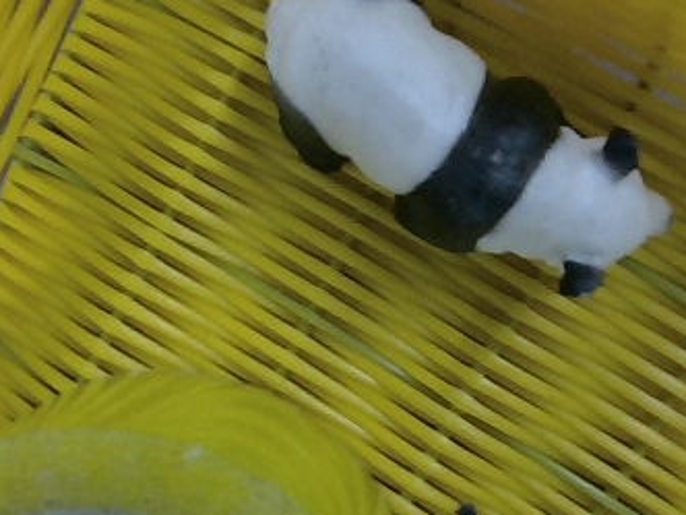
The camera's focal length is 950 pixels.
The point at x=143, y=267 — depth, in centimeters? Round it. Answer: Around 21 cm.
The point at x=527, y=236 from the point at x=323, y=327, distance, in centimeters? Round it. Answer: My estimate is 6 cm.
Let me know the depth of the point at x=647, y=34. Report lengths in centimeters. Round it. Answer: Approximately 18 cm.
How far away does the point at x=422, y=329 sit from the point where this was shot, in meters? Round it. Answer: The point at x=422, y=329 sits about 0.21 m away.
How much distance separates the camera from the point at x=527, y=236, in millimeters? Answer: The camera is 166 mm from the point at x=527, y=236.
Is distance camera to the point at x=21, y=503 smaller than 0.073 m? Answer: No
